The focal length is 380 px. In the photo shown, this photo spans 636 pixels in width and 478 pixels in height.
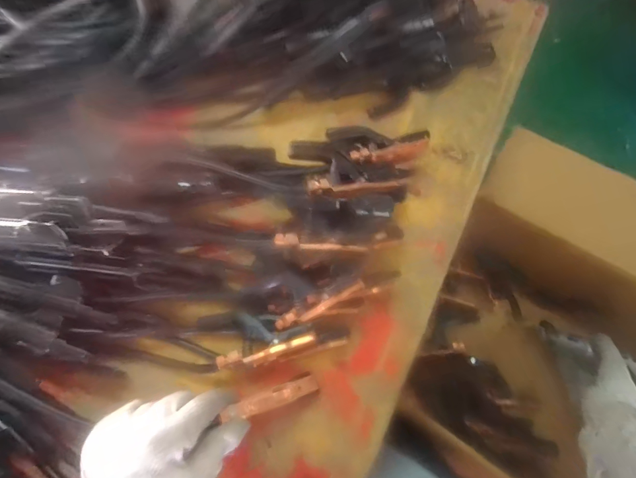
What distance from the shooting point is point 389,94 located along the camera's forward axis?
0.528 metres

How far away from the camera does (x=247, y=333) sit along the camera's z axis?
0.369 meters

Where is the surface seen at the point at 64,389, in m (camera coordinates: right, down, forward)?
(-0.255, 0.151, 0.376)

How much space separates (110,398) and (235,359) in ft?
0.432

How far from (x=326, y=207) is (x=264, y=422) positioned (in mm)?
222

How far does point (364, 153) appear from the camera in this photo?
444 millimetres

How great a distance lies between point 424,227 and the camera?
450mm

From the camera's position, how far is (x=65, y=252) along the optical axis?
0.351 metres

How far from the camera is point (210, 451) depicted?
28.9 cm

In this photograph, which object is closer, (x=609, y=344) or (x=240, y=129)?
(x=240, y=129)

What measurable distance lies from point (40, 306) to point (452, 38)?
0.609 metres

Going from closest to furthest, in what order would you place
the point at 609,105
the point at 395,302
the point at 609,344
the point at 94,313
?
the point at 94,313 < the point at 395,302 < the point at 609,344 < the point at 609,105

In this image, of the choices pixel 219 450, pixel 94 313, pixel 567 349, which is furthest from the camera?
pixel 567 349

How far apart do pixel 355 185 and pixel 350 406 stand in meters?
0.225

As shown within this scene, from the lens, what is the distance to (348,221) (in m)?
0.406

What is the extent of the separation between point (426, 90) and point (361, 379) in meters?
0.401

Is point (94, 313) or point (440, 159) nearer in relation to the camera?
point (94, 313)

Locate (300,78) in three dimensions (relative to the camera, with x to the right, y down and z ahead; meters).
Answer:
(-0.023, -0.212, 0.500)

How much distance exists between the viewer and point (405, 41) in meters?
0.502

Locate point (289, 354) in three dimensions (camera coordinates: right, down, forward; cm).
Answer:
(-2.7, 11.2, 36.3)

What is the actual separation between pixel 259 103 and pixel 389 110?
18.1 cm

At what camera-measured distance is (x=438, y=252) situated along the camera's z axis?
43.2 cm

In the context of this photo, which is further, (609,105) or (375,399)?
(609,105)
